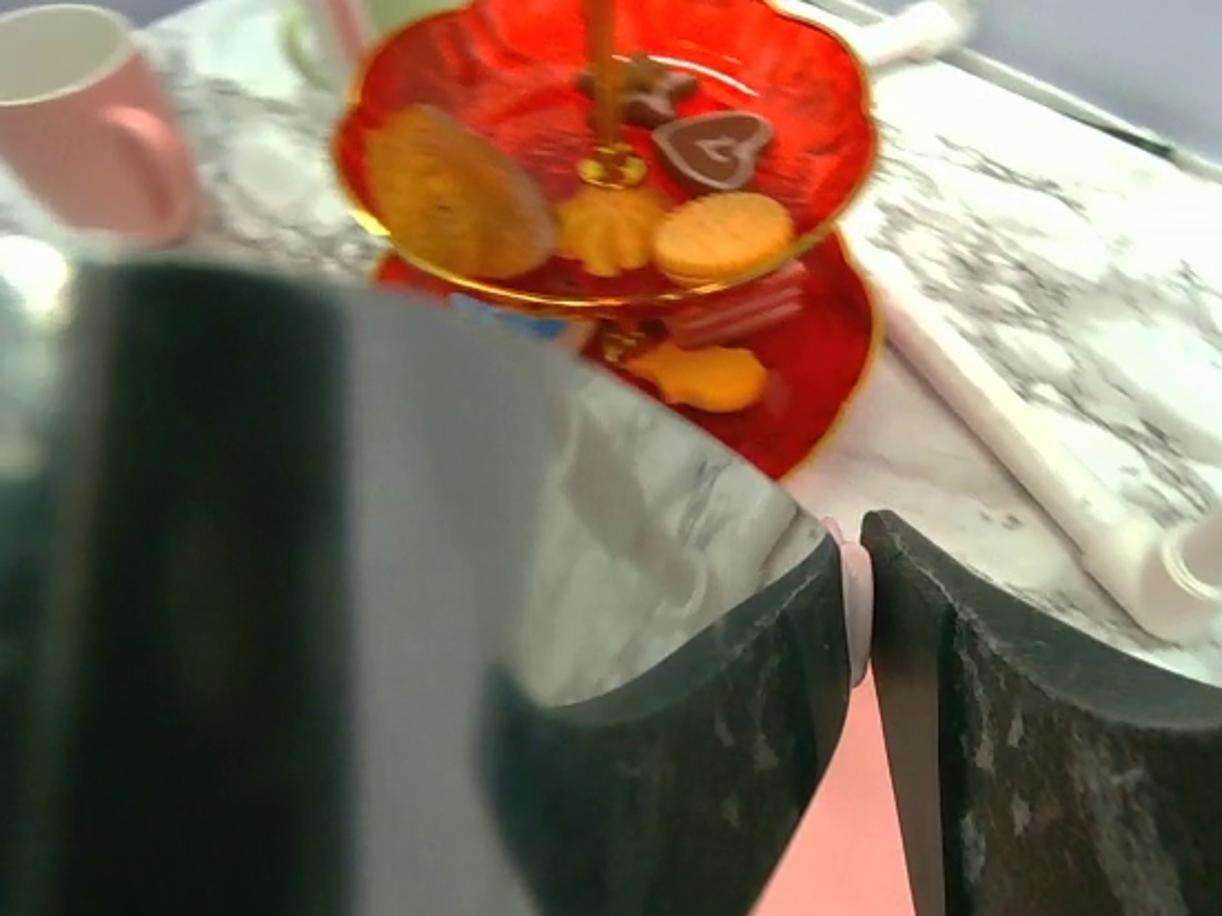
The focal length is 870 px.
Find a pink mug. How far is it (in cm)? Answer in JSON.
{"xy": [92, 136], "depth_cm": 39.9}
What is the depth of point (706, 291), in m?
0.274
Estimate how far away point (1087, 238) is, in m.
0.486
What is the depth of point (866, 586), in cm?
12.6
